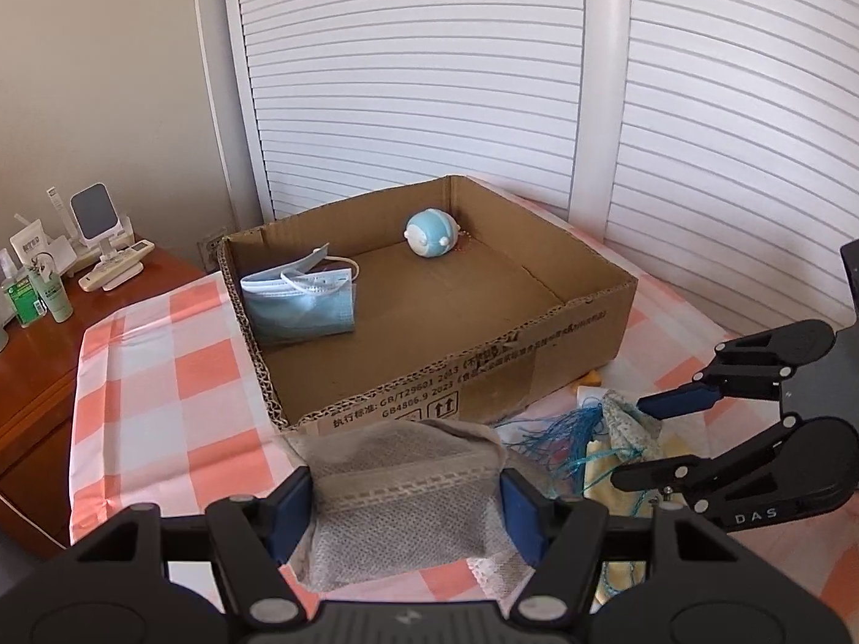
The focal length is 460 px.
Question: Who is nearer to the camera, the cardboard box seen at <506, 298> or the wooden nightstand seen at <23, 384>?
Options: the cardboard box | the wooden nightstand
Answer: the cardboard box

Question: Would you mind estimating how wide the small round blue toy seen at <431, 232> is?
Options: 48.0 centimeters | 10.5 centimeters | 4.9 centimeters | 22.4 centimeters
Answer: 4.9 centimeters

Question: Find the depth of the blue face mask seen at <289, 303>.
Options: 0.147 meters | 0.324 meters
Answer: 0.324 meters

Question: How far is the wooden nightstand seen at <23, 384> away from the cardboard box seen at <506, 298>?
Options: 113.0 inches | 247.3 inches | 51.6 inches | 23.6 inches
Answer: 23.6 inches

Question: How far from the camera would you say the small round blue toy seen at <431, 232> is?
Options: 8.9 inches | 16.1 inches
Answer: 16.1 inches

